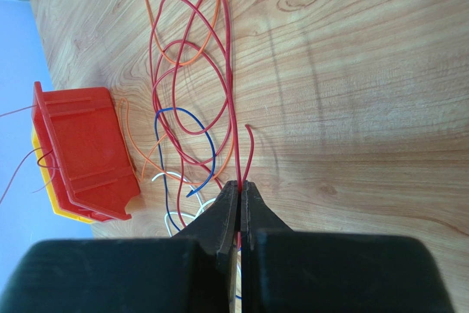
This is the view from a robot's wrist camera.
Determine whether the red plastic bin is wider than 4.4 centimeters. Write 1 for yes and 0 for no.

1

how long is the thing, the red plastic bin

18.1 centimeters

